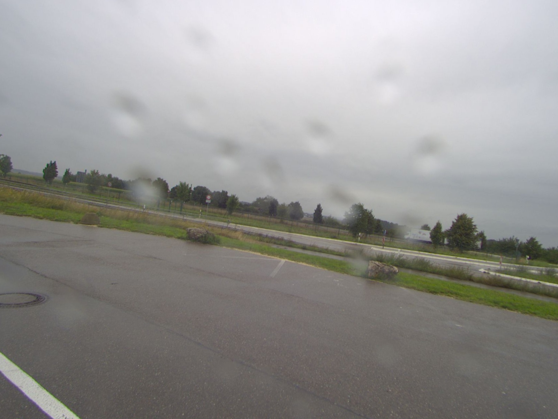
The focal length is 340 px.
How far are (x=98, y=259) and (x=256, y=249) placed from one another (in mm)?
5908

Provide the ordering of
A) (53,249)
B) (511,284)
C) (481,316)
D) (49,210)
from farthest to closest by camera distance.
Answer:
(511,284)
(49,210)
(53,249)
(481,316)

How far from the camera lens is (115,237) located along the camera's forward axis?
37.1ft

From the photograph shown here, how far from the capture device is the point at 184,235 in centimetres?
1322

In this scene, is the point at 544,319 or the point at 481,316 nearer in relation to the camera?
the point at 481,316

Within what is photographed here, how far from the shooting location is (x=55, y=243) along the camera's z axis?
8848 millimetres

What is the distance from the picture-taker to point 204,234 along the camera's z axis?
12.5m

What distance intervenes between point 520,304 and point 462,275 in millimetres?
13275

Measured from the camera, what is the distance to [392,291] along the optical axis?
8.19 meters

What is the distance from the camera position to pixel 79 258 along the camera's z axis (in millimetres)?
7452

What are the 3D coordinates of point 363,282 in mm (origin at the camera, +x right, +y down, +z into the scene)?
(2218, 1838, 8892)

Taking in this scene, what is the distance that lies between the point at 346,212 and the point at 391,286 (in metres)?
37.0

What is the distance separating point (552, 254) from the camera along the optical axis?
75.0 meters

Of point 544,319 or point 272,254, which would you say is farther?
point 272,254

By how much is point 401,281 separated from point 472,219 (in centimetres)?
4547

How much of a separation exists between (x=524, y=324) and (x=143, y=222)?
1466 cm

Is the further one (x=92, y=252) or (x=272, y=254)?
(x=272, y=254)

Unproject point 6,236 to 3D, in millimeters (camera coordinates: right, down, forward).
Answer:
(-7055, 671, 8983)

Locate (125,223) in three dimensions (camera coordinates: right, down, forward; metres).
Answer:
(-6.62, 0.60, 14.90)

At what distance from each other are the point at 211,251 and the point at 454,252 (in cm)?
4043

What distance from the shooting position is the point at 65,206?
16062 millimetres

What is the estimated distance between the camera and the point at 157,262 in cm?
802

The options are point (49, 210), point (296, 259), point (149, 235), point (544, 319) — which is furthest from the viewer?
point (49, 210)
